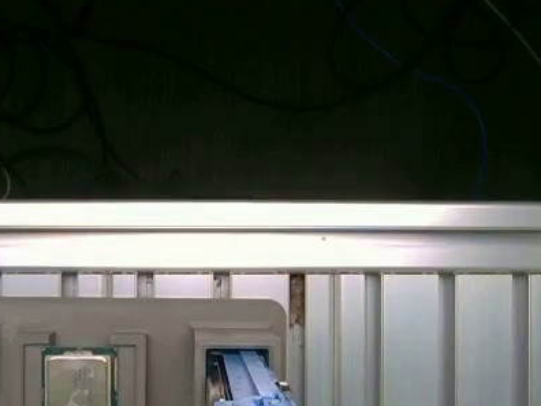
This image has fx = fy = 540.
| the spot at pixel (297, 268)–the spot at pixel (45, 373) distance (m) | 0.137 |
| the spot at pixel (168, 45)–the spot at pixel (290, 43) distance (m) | 0.252 |
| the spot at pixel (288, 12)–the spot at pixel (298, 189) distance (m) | 0.367 |
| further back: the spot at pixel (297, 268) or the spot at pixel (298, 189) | spot at pixel (298, 189) |
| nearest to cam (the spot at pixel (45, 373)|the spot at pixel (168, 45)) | spot at pixel (45, 373) |
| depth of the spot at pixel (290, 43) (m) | 1.169 |
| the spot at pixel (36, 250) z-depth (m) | 0.268 |
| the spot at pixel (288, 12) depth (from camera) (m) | 1.173 |
